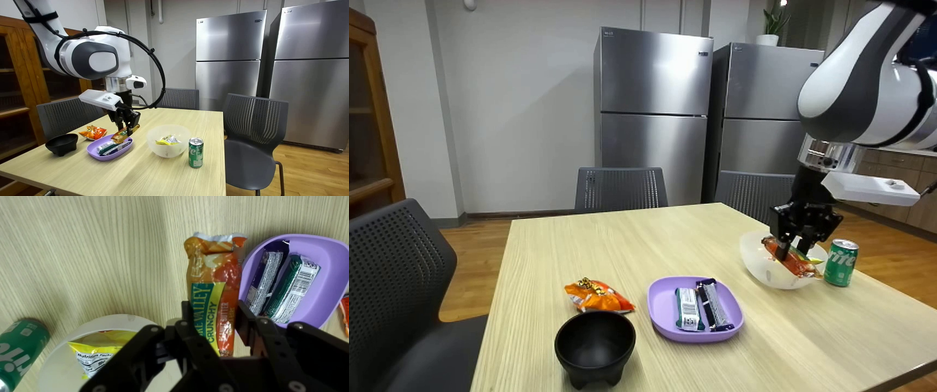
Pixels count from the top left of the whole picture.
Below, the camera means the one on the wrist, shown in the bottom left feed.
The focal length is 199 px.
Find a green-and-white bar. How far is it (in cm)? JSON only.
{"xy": [295, 289], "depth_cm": 30.5}
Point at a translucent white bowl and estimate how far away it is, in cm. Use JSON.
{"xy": [117, 318], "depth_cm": 25.9}
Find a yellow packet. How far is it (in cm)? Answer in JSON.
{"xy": [94, 352], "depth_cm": 24.2}
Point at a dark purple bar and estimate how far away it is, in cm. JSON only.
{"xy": [265, 277], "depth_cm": 29.0}
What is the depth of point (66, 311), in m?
0.308
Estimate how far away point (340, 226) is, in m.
0.303
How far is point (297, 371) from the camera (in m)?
0.076
